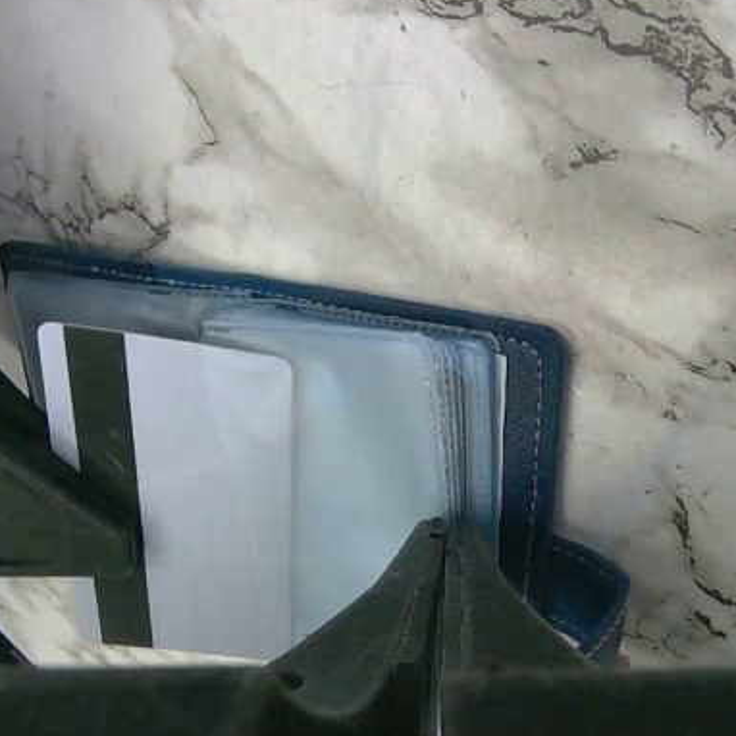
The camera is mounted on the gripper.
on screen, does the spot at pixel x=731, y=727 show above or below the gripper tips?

below

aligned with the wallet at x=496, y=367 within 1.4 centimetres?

no

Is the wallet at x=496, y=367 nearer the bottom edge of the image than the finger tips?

no

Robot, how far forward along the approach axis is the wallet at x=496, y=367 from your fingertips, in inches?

about 0.6 inches

